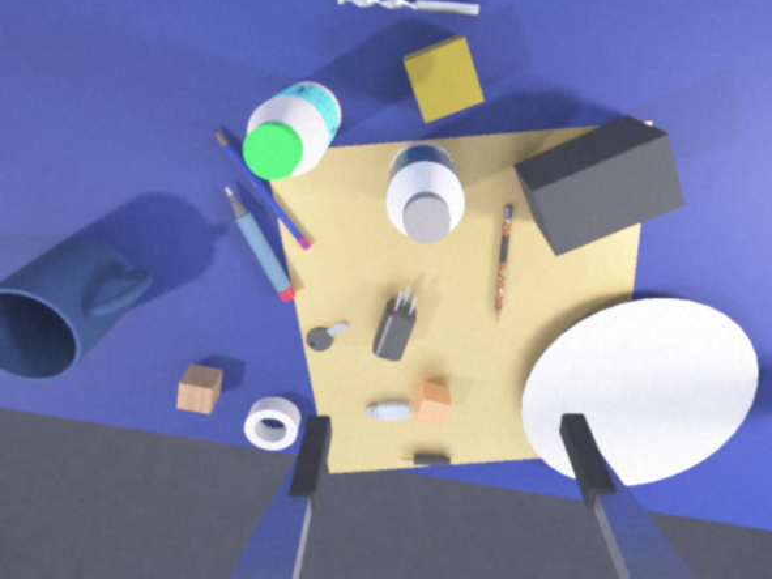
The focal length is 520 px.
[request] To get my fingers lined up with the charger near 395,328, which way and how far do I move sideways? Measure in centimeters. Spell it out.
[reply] Left by two centimetres
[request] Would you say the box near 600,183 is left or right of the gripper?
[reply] Right
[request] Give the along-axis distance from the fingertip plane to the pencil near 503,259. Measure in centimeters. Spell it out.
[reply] Twenty-nine centimetres
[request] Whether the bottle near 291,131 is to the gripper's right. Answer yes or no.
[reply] No
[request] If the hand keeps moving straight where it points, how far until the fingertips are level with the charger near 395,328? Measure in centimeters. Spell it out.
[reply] Twenty-six centimetres
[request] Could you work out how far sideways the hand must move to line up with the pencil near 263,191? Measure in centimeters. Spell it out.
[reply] Left by thirteen centimetres
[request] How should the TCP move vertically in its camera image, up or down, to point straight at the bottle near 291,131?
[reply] Up
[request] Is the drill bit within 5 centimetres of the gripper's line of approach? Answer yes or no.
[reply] No
